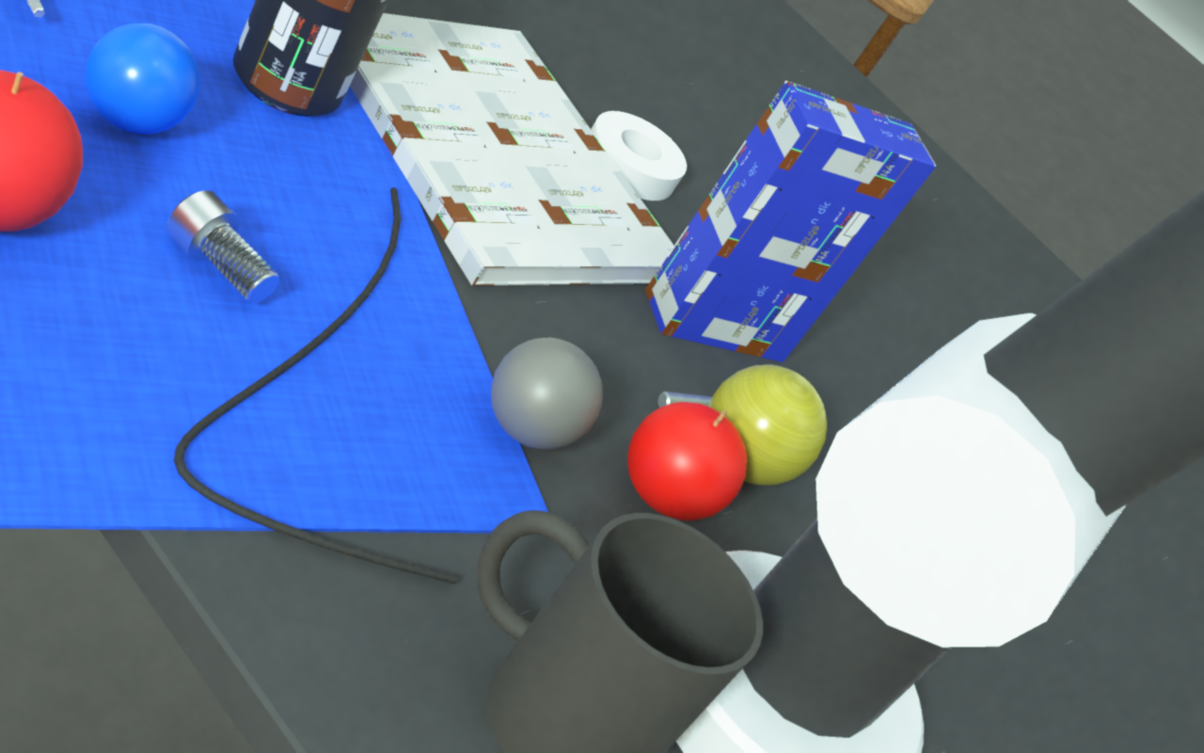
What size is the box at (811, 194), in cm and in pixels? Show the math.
Physical size: about 17.1 cm
Edge pixels: (710, 345), (869, 110)
Size in the image = sqrt((869 - 710)^2 + (345 - 110)^2) = 284 px
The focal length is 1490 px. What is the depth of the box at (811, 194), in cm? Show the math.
Depth = focal length * physical size / size in the image = 1490 * 17.1 / 284 = 89.7 cm
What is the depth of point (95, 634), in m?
1.39
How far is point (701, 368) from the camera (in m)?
0.90
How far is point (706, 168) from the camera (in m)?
1.08
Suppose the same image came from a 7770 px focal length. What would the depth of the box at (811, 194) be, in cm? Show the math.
Depth = focal length * physical size / size in the image = 7770 * 17.1 / 284 = 467.8 cm
